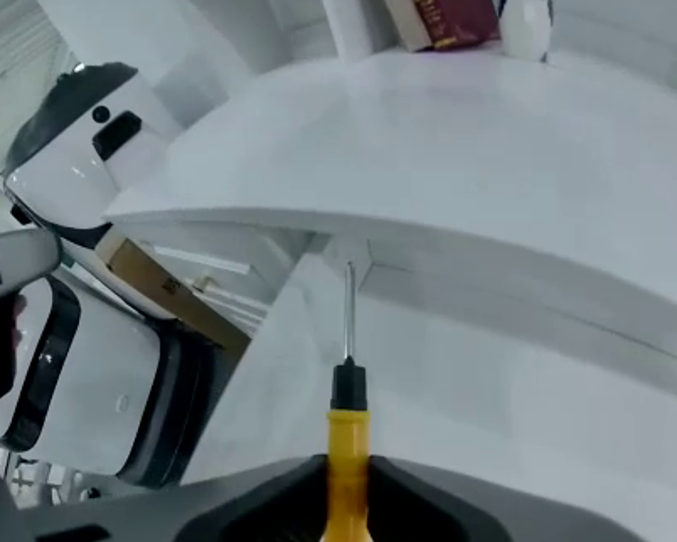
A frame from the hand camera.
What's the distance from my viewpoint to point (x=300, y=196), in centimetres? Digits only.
14.8

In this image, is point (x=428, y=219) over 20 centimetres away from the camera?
No.

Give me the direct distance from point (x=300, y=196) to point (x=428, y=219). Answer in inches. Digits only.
2.9

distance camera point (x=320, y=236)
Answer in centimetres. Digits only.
19.9

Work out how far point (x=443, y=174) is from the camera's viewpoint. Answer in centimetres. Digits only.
12.9

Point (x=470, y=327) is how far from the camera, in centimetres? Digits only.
20.0

